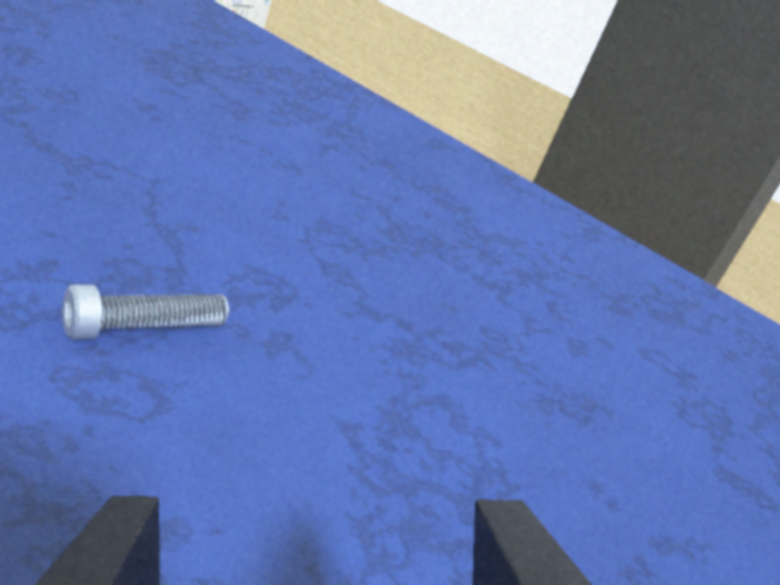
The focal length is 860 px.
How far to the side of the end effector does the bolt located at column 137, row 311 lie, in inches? It's 2.1 inches to the left.
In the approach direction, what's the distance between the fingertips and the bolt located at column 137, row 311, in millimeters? The bolt located at column 137, row 311 is 130 millimeters ahead.
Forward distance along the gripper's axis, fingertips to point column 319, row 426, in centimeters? Point column 319, row 426: 12.4 centimeters.
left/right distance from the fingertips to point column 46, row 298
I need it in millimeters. Probably 82 millimeters to the left.
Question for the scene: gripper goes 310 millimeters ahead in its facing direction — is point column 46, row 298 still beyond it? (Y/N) N
